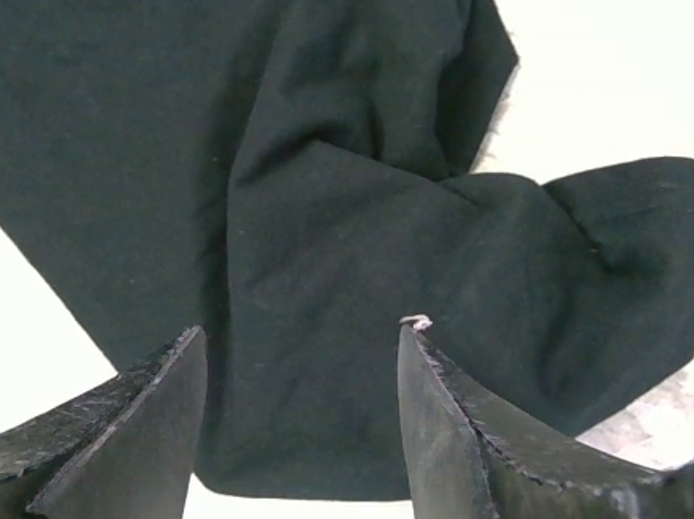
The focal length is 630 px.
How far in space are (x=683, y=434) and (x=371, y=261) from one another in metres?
0.16

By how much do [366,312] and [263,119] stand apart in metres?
0.08

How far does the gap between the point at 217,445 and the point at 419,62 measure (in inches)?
7.07

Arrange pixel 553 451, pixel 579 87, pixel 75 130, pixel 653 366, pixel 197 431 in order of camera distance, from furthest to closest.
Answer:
pixel 75 130 > pixel 579 87 > pixel 653 366 > pixel 197 431 > pixel 553 451

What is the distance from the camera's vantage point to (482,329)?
8.09 inches

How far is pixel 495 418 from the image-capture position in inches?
3.65

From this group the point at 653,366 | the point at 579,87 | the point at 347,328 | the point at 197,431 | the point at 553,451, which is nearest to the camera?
the point at 553,451

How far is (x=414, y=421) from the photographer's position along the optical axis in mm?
122

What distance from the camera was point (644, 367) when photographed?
199 millimetres

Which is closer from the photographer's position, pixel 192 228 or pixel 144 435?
pixel 144 435

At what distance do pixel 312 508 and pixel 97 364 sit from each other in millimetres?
132

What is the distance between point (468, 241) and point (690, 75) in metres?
0.12

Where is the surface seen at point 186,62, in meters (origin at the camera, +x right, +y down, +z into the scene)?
(-0.077, -0.094, 0.295)

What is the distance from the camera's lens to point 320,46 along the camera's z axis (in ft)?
0.79

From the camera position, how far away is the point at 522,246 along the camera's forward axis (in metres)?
0.23

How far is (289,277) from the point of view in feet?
0.77

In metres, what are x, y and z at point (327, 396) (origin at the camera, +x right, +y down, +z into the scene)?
(-0.008, 0.053, 0.239)

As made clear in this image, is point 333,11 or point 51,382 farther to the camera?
point 51,382

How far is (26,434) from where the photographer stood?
0.09 m

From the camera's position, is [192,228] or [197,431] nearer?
[197,431]

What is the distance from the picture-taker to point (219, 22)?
291mm

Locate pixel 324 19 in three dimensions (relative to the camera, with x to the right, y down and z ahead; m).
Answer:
(-0.009, -0.093, 0.242)

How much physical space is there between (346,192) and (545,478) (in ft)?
0.59
